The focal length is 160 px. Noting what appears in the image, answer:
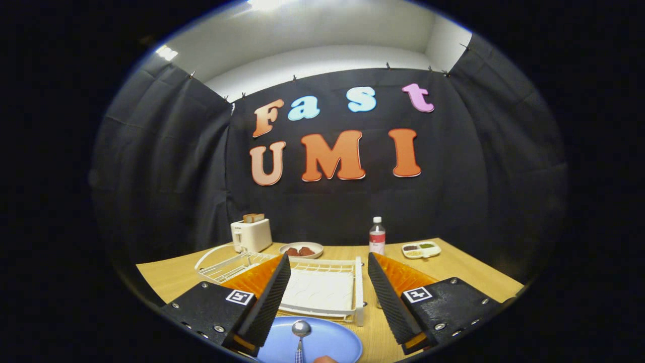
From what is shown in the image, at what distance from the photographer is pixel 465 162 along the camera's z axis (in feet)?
2.25

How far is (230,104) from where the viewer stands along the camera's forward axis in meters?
1.06

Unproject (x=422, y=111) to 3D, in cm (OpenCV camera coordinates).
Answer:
(56.7, -52.2, 76.3)

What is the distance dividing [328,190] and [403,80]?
992 millimetres

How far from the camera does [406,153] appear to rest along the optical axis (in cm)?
78.4

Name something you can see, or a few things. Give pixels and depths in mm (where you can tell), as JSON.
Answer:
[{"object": "white wire basket", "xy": [221, 264]}, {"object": "wooden table", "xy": [453, 273]}, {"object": "small divided dish", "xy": [421, 249], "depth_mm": 539}, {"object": "white toaster", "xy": [251, 235], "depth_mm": 600}, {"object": "white dish rack", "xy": [322, 290], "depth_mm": 348}, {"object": "plastic bottle", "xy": [377, 236], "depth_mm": 531}]

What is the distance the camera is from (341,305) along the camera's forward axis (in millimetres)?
275

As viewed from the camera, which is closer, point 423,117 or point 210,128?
point 423,117

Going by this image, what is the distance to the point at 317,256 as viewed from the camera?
2.019ft

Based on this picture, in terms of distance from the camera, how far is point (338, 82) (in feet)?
2.96

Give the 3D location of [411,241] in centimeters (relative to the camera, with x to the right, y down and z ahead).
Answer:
(44.7, 32.2, 75.1)

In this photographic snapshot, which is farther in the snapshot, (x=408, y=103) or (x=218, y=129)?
(x=218, y=129)

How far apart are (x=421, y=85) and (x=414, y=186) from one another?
79.7cm

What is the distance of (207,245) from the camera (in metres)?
0.81

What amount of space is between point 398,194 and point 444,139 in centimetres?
46.7

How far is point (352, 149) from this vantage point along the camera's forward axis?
85.6cm

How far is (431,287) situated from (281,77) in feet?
5.05

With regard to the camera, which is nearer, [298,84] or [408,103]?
[408,103]
